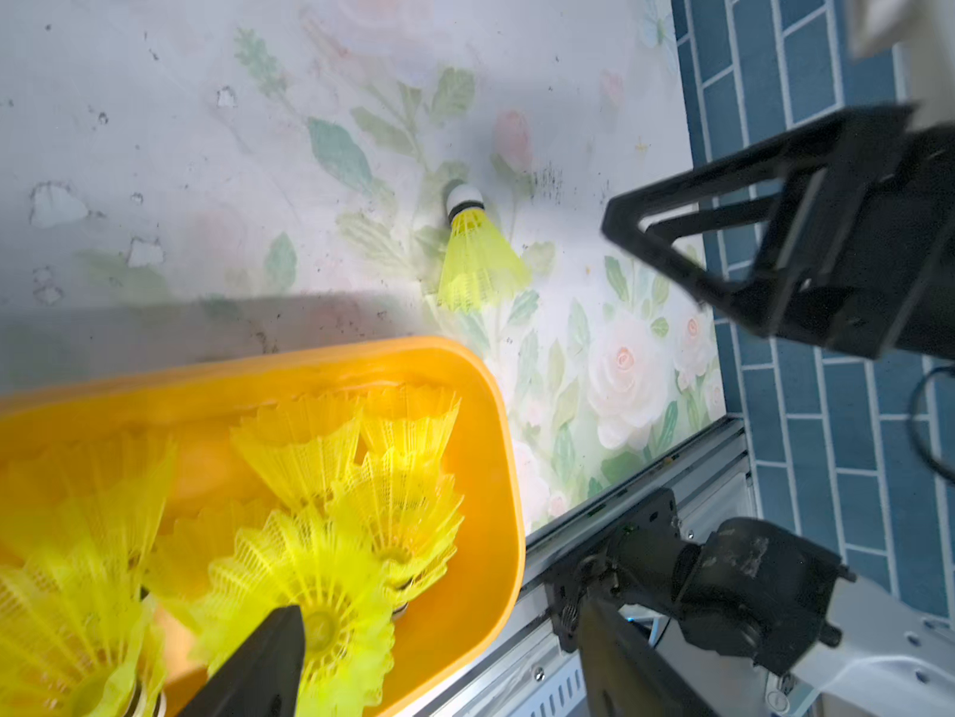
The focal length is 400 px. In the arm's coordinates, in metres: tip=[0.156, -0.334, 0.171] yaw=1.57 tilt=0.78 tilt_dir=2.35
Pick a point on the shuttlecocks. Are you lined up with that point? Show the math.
Shuttlecocks: pixel (308, 558)
Going straight down, the gripper lands at: (309, 514)
Error right in the image ≈ -0.003 m
Error up in the image ≈ -0.016 m
Image right, in the arm's axes = (cos(yaw), sin(yaw)) = (cos(1.57), sin(1.57)) = (0.001, 1.000)
Image up, in the arm's axes = (-sin(yaw), cos(yaw)) = (-1.000, 0.001)
Move = error right · image right + error up · image up = -0.003 · (0.001, 1.000) + (-0.016) · (-1.000, 0.001) = (0.016, -0.003) m
New position = tip + move = (0.156, -0.334) + (0.016, -0.003) = (0.172, -0.337) m
Distance to move = √(0.016² + (-0.003)²) = 0.016 m
Lined up (within 0.02 m)? 0.016 < 0.02, so yes
